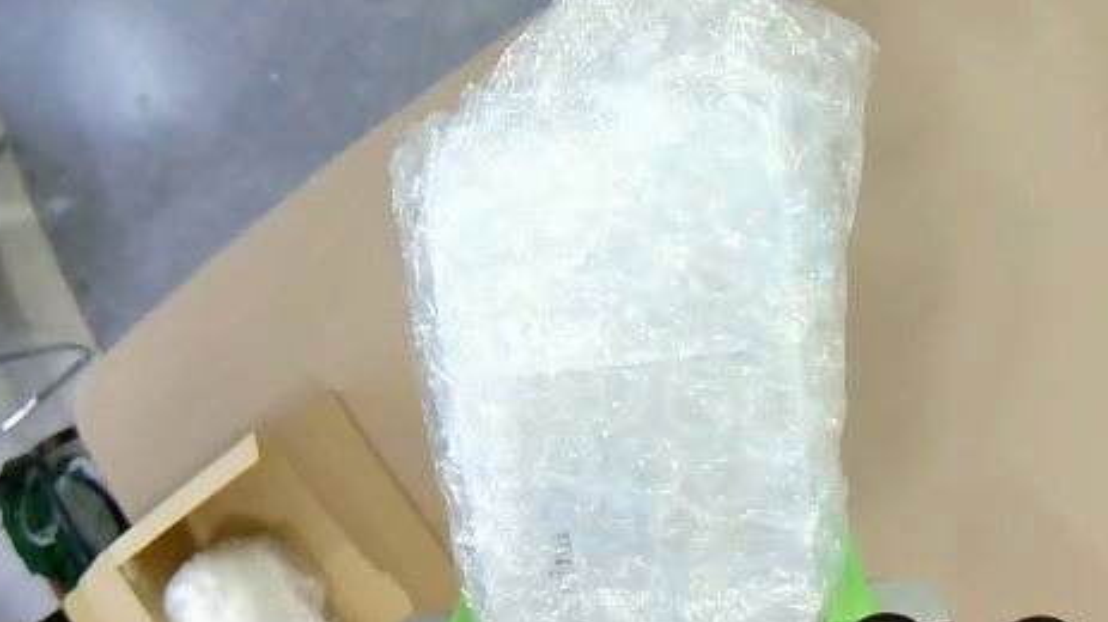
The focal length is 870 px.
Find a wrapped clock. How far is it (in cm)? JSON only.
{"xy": [642, 427], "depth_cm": 10.7}
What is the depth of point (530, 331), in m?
0.11
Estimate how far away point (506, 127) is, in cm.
10.5
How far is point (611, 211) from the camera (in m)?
0.10
